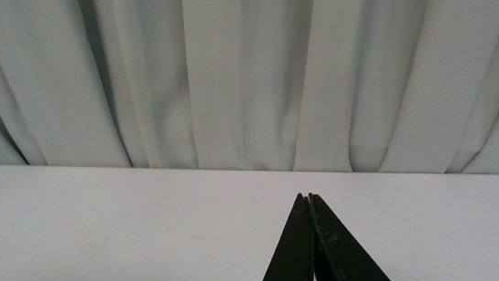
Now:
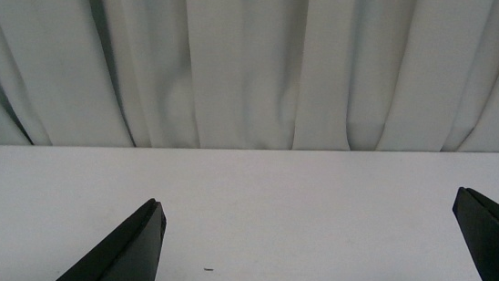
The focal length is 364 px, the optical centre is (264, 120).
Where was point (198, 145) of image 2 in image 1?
[197, 166]
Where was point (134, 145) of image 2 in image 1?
[131, 165]
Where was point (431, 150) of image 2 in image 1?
[435, 171]
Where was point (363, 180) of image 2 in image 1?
[366, 204]
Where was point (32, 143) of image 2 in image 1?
[27, 163]
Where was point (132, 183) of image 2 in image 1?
[128, 207]
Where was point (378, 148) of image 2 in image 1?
[381, 170]
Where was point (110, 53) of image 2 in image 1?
[106, 74]
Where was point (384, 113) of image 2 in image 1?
[388, 135]
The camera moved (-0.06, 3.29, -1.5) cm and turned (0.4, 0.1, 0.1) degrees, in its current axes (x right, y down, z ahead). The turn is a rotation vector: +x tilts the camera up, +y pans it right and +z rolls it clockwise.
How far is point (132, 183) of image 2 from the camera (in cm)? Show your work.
In image 1: (128, 207)
Lens distortion: small
With the camera's turn undone = (128, 207) rotated by (-0.4, -0.1, -0.1) degrees = (127, 210)
Shift in y = 210 - 183 = 27 px
Pixels from centre = 210 - 120 = 90 px
Depth = (focal length * move down - pixels from centre * move ahead) / shift = (364 * 3.29 - 90 * (-1.5)) / 27 = (1197.56 - (-135)) / 27 = 1332.56 / 27 = 49.4 cm
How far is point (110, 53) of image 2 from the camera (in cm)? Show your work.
In image 1: (106, 74)
Lens distortion: small
With the camera's turn undone = (106, 74) rotated by (-0.4, -0.1, -0.1) degrees = (105, 77)
Shift in y = 77 - 53 = 24 px
Pixels from centre = 77 - 120 = -43 px
Depth = (focal length * move down - pixels from centre * move ahead) / shift = (364 * 3.29 - (-43) * (-1.5)) / 24 = (1197.56 - 64.5) / 24 = 1133.06 / 24 = 47.2 cm
